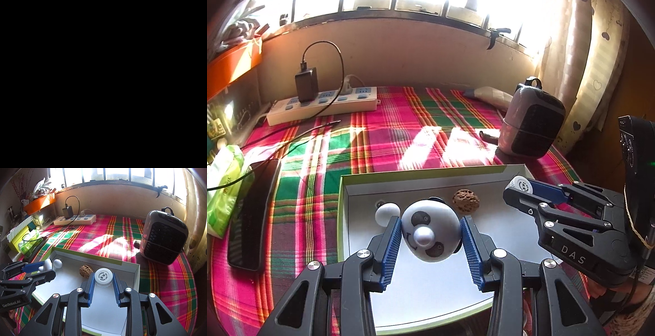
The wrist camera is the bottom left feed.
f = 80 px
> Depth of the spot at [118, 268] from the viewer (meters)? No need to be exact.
Approximately 0.18 m.
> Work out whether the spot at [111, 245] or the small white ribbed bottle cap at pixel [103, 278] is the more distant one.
The spot at [111, 245].
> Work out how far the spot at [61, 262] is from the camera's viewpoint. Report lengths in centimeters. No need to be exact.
Approximately 19 cm.
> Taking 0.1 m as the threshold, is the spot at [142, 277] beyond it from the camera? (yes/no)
Yes.
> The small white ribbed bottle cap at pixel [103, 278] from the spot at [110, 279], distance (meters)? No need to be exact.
Approximately 0.01 m.
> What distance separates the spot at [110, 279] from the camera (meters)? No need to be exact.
Approximately 0.11 m.
